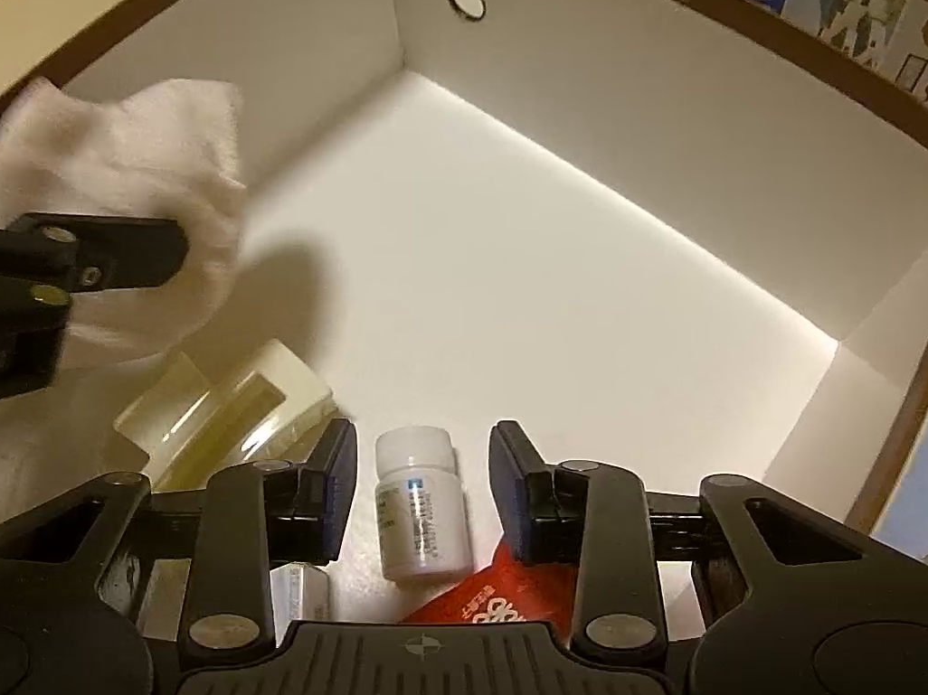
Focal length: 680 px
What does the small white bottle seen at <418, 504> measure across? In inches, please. I'd estimate 1.1 inches.
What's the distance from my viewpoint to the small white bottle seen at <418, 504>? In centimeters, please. Approximately 18.7 centimeters.
